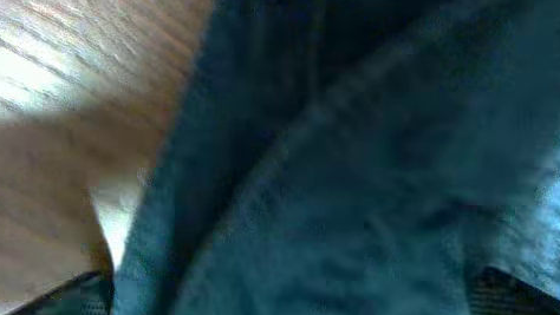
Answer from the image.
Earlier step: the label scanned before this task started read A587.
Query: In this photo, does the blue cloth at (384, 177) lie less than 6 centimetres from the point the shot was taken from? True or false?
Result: false
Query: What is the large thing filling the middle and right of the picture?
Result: It is a piece of dark blue fabric with a seam or fold running through it.
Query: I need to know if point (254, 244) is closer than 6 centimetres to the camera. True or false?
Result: false
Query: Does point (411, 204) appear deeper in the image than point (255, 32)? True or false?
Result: true
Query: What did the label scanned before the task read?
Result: The scanned label read A587.
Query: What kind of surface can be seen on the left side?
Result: A brown wood-grain surface
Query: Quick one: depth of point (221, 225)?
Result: 10.5 centimetres, roughly.
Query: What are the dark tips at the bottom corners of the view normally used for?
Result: They look like gripper fingers, which are used for grasping and holding things.
